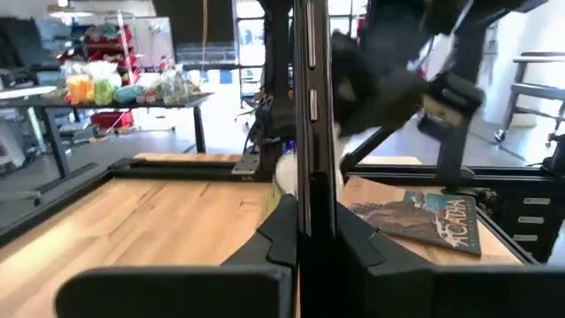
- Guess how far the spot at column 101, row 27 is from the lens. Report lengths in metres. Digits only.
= 3.72
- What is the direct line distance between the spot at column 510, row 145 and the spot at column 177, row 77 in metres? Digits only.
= 3.52
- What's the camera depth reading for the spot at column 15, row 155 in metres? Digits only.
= 2.19
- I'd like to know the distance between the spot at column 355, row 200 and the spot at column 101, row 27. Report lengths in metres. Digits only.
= 4.49
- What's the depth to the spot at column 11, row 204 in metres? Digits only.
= 2.45
